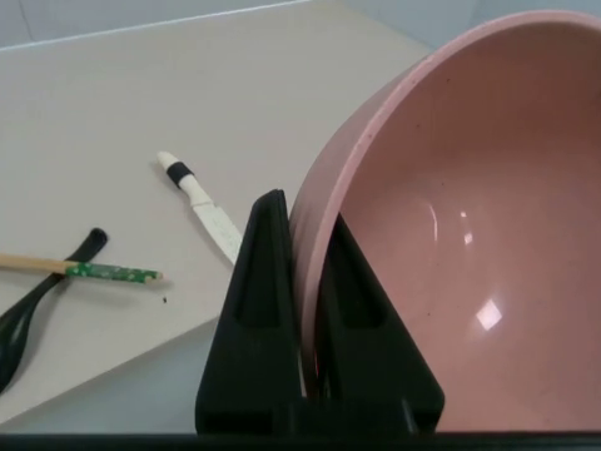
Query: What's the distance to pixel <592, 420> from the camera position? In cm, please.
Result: 15 centimeters.
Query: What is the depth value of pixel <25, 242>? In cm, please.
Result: Depth: 37 centimeters.
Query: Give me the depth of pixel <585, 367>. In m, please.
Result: 0.16 meters or so.
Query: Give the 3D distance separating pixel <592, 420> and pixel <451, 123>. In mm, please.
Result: About 113 millimeters.
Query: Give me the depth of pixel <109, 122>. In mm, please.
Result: 523 millimeters from the camera.
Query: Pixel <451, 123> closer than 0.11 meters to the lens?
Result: No.
